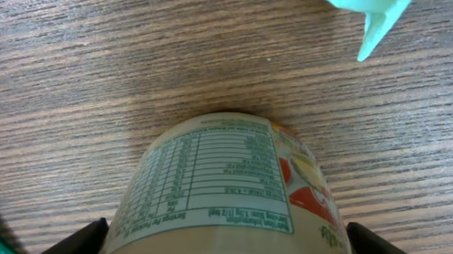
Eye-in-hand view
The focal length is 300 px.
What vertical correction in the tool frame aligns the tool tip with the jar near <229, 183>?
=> Up: 3.1cm.
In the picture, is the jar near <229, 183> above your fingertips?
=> Yes.
